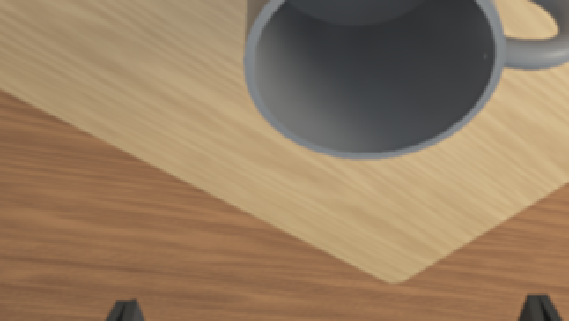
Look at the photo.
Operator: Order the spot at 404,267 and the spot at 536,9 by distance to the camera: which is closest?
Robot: The spot at 536,9.
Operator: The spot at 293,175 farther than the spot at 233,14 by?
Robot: 70 mm.
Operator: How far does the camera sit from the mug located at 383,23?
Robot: 293 mm.
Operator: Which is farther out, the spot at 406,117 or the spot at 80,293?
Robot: The spot at 80,293.
